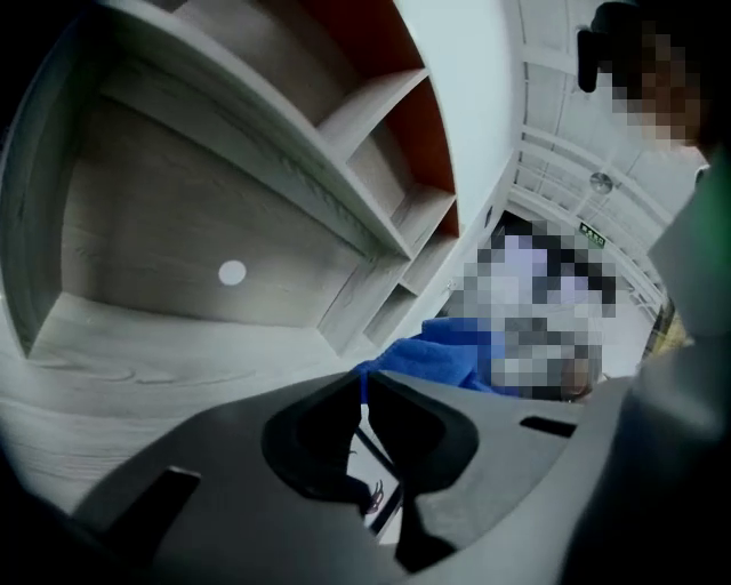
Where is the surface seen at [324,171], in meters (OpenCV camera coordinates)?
(-0.053, -0.158, 0.198)

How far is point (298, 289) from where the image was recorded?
0.411 metres

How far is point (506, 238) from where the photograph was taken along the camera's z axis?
1.960 m

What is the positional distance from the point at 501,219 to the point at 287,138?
9.465 ft

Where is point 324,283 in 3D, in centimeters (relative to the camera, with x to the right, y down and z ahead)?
(-10.9, -2.0, 46.1)

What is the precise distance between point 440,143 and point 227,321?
581mm

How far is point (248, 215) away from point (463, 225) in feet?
2.272

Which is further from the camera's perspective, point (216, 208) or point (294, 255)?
point (294, 255)

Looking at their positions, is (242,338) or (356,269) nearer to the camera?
(242,338)

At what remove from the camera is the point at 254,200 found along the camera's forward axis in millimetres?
234

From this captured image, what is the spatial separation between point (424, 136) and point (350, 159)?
16.4 cm

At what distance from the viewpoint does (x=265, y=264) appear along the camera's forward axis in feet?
1.034

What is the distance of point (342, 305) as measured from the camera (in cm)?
50.7

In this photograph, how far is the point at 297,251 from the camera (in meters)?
0.351

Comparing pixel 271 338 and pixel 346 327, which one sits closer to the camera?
pixel 271 338

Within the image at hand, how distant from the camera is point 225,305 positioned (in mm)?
294

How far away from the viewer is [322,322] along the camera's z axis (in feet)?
1.746
